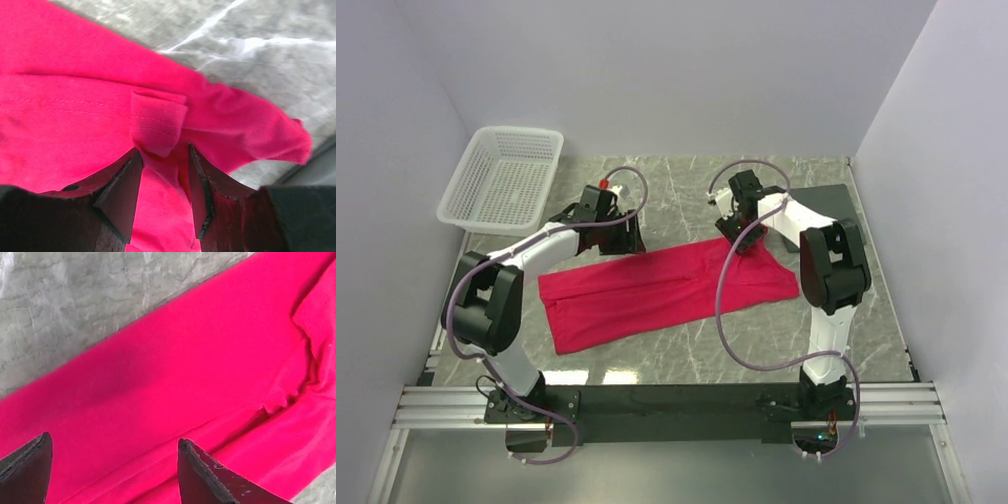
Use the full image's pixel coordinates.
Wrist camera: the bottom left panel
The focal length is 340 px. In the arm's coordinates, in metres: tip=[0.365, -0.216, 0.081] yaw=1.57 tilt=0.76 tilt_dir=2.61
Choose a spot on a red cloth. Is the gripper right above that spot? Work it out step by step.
Red cloth: pixel (199, 349)
Going straight down, the gripper lands at: (73, 409)
Offset right in the image ≈ 0.086 m
Offset up in the image ≈ 0.034 m
Image right, in the arm's axes = (cos(yaw), sin(yaw)) = (cos(1.57), sin(1.57)) = (0.001, 1.000)
Image up, in the arm's axes = (-sin(yaw), cos(yaw)) = (-1.000, 0.001)
Move = offset right × image right + offset up × image up = 0.086 × (0.001, 1.000) + 0.034 × (-1.000, 0.001) = (-0.034, 0.086) m
New position = tip + move = (0.365, -0.216) + (-0.034, 0.086) = (0.331, -0.130) m
Length of the move = √((-0.034)² + 0.086²) = 0.092 m
Lined up (within 0.02 m)? 0.092 ≥ 0.02, so no
